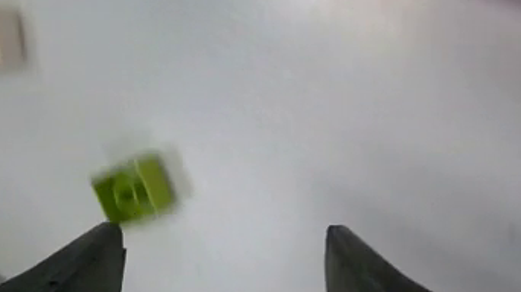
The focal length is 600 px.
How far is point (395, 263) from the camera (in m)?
0.296
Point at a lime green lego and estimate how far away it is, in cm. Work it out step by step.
Position in the image: (134, 189)
Endpoints: (102, 205), (168, 177)
Size in pixels = √((168 − 102)² + (205 − 177)²) = 72 px
True size ≈ 3.8 cm
Distance = focal length × true size ÷ size in pixels = 600 × 3.8 ÷ 72 = 31.7 cm
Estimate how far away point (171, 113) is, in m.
0.321
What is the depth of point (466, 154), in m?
0.276
